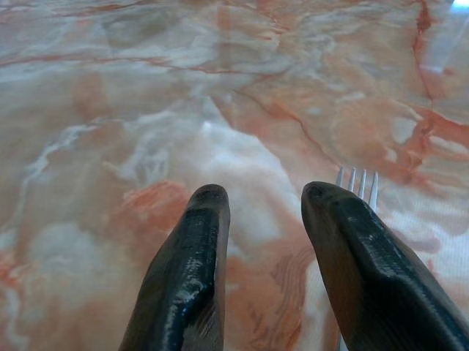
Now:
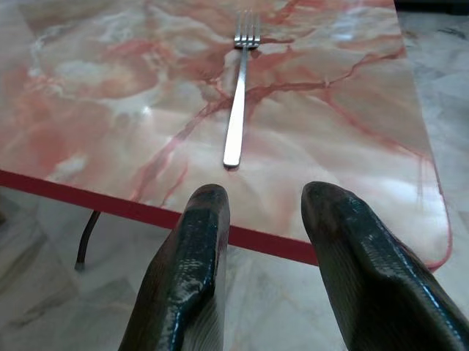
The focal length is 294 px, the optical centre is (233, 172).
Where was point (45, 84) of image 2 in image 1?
[3, 284]
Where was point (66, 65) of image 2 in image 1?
[52, 232]
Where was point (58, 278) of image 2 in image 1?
hidden
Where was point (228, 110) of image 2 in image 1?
out of view
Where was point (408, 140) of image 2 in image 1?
out of view
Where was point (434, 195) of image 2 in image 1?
out of view
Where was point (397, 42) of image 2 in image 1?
out of view
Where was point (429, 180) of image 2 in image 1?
out of view
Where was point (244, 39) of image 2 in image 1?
hidden
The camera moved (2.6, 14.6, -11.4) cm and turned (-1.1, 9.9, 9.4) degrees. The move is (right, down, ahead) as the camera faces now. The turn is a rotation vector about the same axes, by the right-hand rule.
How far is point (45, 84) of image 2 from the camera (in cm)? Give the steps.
Same point in image 1: (3, 284)
Lens distortion: small
With the camera's turn undone = (3, 284) rotated by (1.1, -9.9, -9.4) degrees = (-63, 342)
Disparity in y = 342 - 84 = 258 px
Pixels from centre = 342 - 172 = 170 px
Depth = (focal length * move down - pixels from centre * move ahead) / disparity = (294 * 14.6 - 170 * (-11.4)) / 258 = (4292.4 - (-1938)) / 258 = 6230.4 / 258 = 24.1 cm
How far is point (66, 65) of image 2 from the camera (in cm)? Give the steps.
Same point in image 1: (52, 232)
Lens distortion: small
With the camera's turn undone = (52, 232) rotated by (1.1, -9.9, -9.4) degrees = (-12, 271)
Disparity in y = 271 - 65 = 206 px
Pixels from centre = 271 - 172 = 99 px
Depth = (focal length * move down - pixels from centre * move ahead) / disparity = (294 * 14.6 - 99 * (-11.4)) / 206 = (4292.4 - (-1128.6)) / 206 = 5421 / 206 = 26.3 cm
